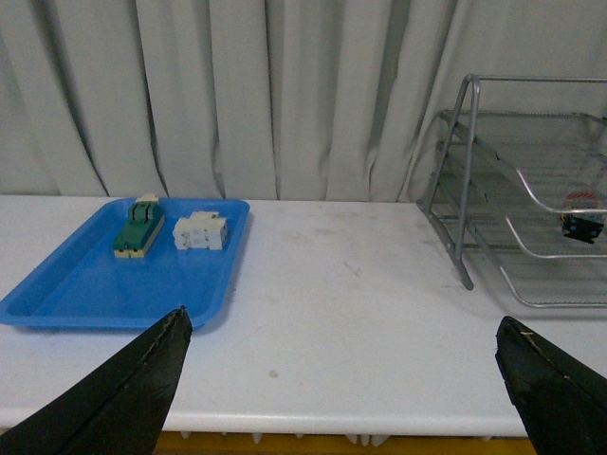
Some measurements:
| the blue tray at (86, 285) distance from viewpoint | 51.5 cm |
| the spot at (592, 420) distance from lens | 6.9 cm |
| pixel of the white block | (200, 232) |
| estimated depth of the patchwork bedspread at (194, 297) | No patchwork bedspread visible |
